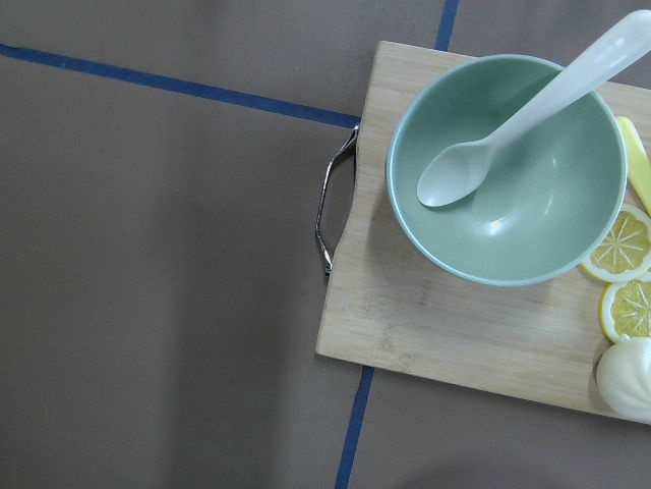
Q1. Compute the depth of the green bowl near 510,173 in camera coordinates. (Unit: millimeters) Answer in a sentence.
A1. It's 328 millimetres away.

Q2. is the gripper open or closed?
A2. can't tell, the gripper isn't visible in this photo.

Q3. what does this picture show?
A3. a pale green bowl with a white spoon in it sits on a wooden board with a metal handle, next to lemon slices and a white bun-like item, on a grey-brown surface marked with blue lines.

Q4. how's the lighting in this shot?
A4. fairly dim, with soft shadows

